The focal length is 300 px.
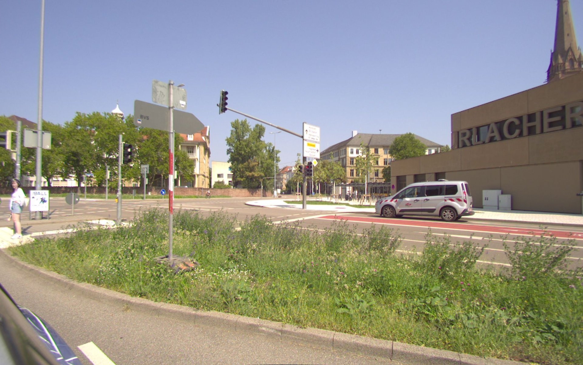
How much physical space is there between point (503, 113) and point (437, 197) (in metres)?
11.9

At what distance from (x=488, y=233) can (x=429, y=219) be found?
4.81m

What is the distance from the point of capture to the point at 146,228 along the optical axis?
7.21m

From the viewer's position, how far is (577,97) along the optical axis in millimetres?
16475

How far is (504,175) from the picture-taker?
20.6 m

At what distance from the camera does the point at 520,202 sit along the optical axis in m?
19.5

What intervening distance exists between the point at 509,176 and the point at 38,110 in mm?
26797

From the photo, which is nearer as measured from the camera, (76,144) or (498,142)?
(498,142)

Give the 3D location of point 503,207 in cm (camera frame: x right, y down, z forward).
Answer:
(1437, 169, 2009)

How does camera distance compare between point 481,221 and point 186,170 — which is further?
point 186,170

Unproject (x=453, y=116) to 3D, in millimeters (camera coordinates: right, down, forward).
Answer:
(13757, -5215, 25001)

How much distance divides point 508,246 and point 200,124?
26.1 feet

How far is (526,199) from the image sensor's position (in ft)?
62.6

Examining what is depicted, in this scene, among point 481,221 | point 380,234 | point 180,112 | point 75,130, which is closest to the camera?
point 180,112

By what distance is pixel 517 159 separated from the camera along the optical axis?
19676mm

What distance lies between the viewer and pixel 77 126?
67.9m

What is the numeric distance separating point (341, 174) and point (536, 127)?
681 inches

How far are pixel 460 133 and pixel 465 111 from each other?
1.63 metres

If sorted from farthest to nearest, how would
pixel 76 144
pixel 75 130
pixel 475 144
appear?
pixel 75 130 → pixel 76 144 → pixel 475 144

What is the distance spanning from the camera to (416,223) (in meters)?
12.5

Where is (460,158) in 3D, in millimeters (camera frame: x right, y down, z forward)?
(13969, -1803, 24342)

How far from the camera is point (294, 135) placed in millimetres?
21270

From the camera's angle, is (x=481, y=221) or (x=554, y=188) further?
(x=554, y=188)
